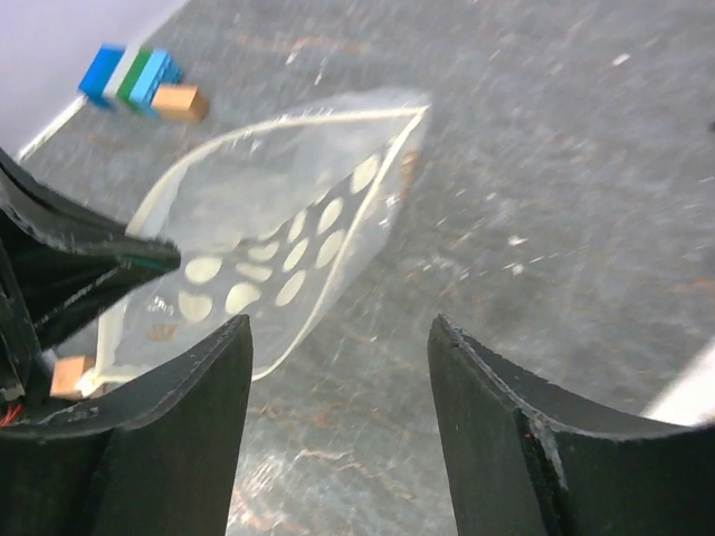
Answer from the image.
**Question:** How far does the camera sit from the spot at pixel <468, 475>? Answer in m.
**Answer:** 0.103 metres

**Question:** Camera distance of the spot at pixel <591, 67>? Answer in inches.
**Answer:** 17.5 inches

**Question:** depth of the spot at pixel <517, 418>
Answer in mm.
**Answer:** 75 millimetres

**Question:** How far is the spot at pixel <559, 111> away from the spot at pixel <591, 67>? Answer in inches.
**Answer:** 2.2 inches

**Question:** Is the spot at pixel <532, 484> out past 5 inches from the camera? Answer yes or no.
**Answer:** No

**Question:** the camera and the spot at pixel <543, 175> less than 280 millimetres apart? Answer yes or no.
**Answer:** No

